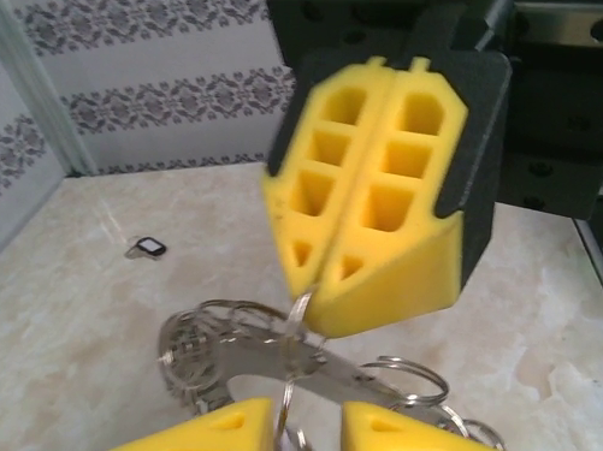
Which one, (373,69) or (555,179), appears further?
(555,179)

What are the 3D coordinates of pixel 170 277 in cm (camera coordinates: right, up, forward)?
(-14.8, -5.8, 53.2)

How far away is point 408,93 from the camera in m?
0.111

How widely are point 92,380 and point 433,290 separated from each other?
416 millimetres

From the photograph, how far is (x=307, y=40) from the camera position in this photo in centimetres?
14.5

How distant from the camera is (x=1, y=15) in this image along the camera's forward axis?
0.688 metres

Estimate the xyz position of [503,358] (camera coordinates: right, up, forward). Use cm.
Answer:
(16.3, -10.8, 37.5)

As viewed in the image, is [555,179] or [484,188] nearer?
[484,188]

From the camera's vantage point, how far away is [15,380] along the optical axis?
0.451m

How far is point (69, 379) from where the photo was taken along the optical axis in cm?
44.0

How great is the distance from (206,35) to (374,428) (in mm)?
684

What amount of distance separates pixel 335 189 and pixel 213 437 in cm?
6.1

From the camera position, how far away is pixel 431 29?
0.376 feet

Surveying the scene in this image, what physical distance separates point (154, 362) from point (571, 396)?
0.351 m

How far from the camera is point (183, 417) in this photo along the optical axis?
0.385 m

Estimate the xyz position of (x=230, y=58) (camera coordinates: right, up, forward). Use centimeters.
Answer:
(-10.1, 23.9, 68.9)

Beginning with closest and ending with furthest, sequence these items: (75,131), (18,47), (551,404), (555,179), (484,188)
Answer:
(484,188), (555,179), (551,404), (18,47), (75,131)

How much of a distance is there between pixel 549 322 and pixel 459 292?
33.1cm

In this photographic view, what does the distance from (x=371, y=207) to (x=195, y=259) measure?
46.2 centimetres

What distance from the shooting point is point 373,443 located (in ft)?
0.230

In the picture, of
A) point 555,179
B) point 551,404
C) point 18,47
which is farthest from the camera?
point 18,47

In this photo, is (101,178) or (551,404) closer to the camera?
(551,404)

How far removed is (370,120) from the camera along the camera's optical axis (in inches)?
4.45
